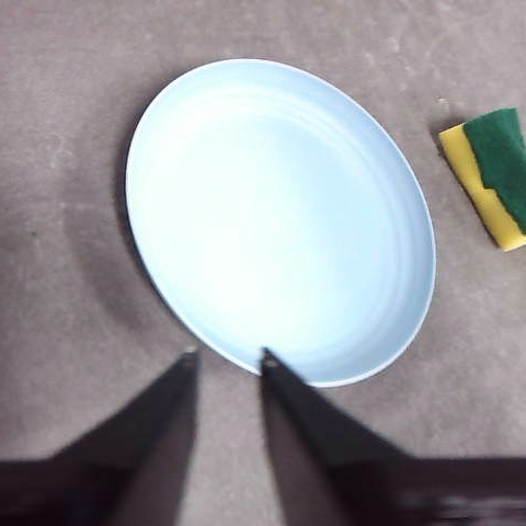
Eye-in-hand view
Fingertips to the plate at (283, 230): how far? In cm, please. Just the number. 18.3
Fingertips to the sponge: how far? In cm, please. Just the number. 33.5
